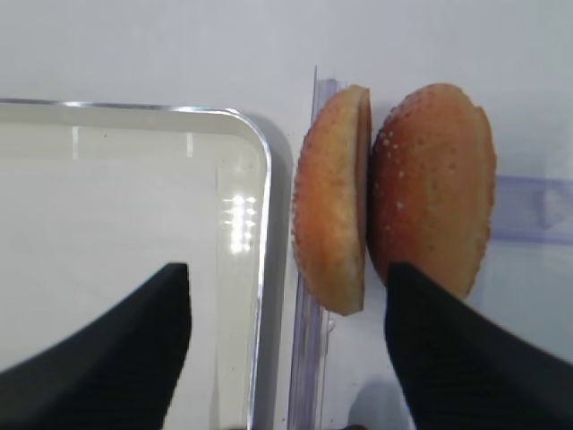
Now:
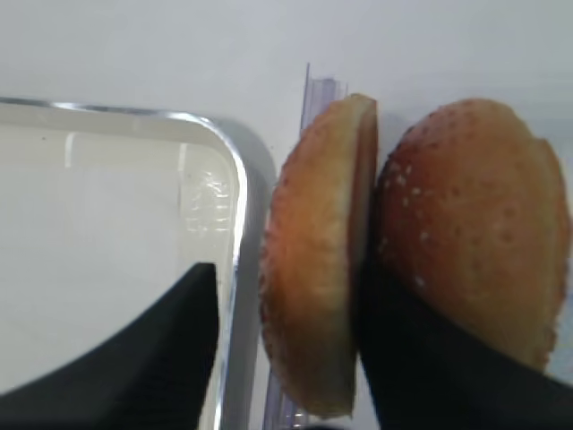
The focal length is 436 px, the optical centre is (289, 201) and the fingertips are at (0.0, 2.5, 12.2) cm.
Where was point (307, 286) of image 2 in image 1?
[329, 210]
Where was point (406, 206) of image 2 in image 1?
[389, 158]
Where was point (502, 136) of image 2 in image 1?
[450, 104]
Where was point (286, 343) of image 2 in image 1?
[315, 254]
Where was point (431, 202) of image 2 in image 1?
[405, 150]
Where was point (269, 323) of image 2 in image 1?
[303, 244]
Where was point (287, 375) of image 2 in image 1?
[317, 278]
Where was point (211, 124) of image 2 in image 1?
[241, 116]
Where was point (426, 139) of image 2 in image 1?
[402, 112]
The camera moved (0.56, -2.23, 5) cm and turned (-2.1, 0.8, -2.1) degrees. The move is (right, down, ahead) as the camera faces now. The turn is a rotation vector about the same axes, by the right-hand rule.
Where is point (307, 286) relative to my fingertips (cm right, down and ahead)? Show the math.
Same point in image 1: (329, 210)
Lens distortion: small
Corrected for the turn = (329, 210) rotated by (2.1, -0.8, 2.1) degrees = (323, 195)
Disparity in y = 195 − 286 = -91 px
Pixels from centre = 195 − 201 = -6 px
Depth = (focal length × move down − pixels from centre × move ahead) / disparity = (436 × (-2.23) − (-6) × 5) / (-91) = (-972.28 − (-30)) / (-91) = -942.28 / (-91) = 10.4 cm
Right of the camera = (x − centre x) × depth / focal length = (307 − 289) × 10.4 / 436 = 0.4 cm
Down from the camera = (y − centre y) × depth / focal length = (286 − 201) × 10.4 / 436 = 2.0 cm
From the fingertips = (right, down, depth) − fingertips = (0.4, 2.0, 10.4) − (0.0, 2.5, 12.2) = (0.4, -0.5, -1.8) cm
If I closed now, would that point be between the fingertips? maybe
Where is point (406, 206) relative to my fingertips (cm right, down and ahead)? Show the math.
Same point in image 1: (389, 158)
Lens distortion: small
Corrected for the turn = (389, 158) rotated by (2.1, -0.8, 2.1) degrees = (385, 146)
Disparity in y = 146 − 206 = -60 px
Pixels from centre = 146 − 201 = -55 px
Depth = (focal length × move down − pixels from centre × move ahead) / disparity = (436 × (-2.23) − (-55) × 5) / (-60) = (-972.28 − (-275)) / (-60) = -697.28 / (-60) = 11.6 cm
Right of the camera = (x − centre x) × depth / focal length = (406 − 289) × 11.6 / 436 = 3.1 cm
Down from the camera = (y − centre y) × depth / focal length = (206 − 201) × 11.6 / 436 = 0.1 cm
From the fingertips = (right, down, depth) − fingertips = (3.1, 0.1, 11.6) − (0.0, 2.5, 12.2) = (3.1, -2.4, -0.6) cm
If I closed now, would that point be between the fingertips? no
